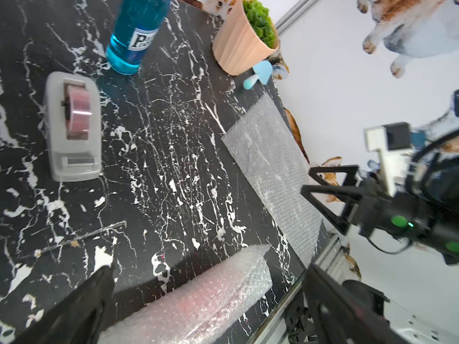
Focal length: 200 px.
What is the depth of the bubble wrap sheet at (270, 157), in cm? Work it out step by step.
True span ≈ 41.0 cm
Endpoints: (244, 115), (318, 234)
Span in the image = √((318 - 244)² + (234 - 115)²) = 140 px
Depth = focal length · true span / span in the image = 200 · 41.0 / 140 = 58.6 cm
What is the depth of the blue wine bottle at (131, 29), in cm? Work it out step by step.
True span ≈ 5.4 cm
Endpoints: (115, 24), (154, 36)
Span in the image = √((154 - 115)² + (36 - 24)²) = 41 px
Depth = focal length · true span / span in the image = 200 · 5.4 / 41 = 26.3 cm
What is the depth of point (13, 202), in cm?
21.1
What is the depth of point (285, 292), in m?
0.444
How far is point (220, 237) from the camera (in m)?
0.371
